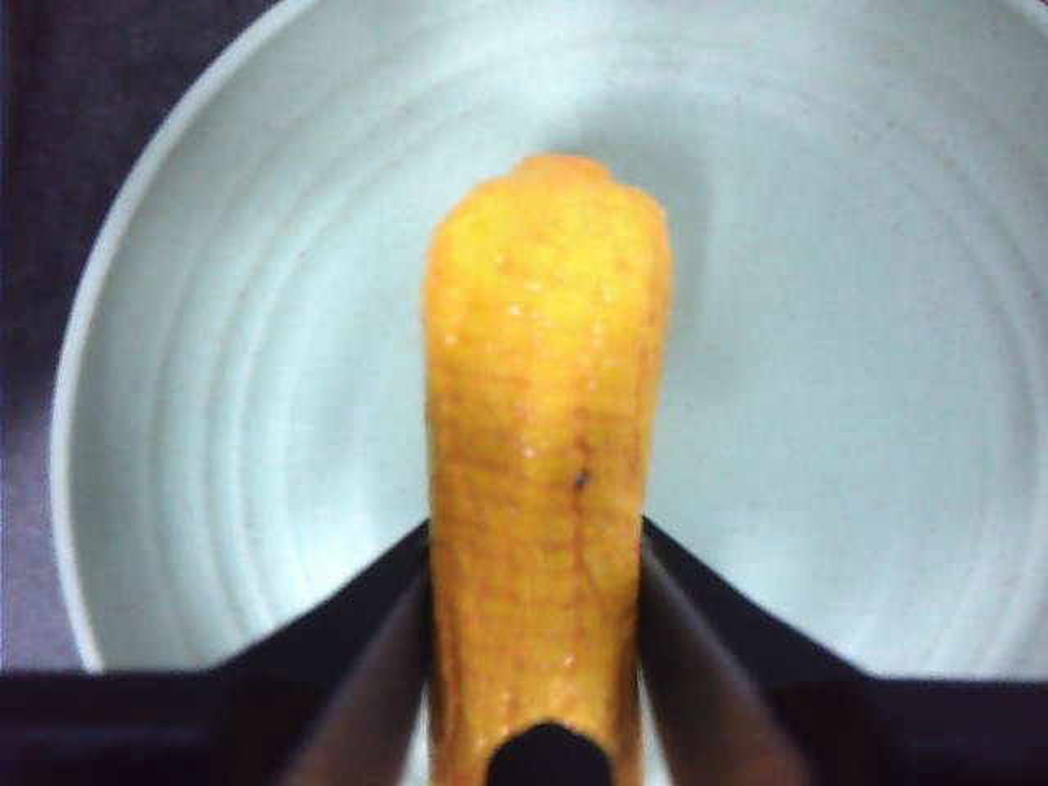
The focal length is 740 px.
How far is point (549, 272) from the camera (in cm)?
10.5
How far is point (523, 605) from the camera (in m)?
0.102
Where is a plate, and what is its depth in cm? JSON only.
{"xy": [842, 156], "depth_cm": 13.9}
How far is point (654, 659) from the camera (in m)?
0.111
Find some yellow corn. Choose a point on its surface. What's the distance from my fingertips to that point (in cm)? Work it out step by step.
Where the fingertips would meet: pixel (536, 533), depth ≈ 13.4 cm
Yellow corn: pixel (547, 279), depth ≈ 10.5 cm
Ahead = object depth - fingertip depth = 10.5 - 13.4 = -2.9 cm
Right of the fingertips ≈ 0.2 cm
Down from the fingertips ≈ -4.2 cm
Total distance = √(ahead² + right² + down²) = √((-2.9)² + 0.2² + (-4.2)²) = 5.1 cm
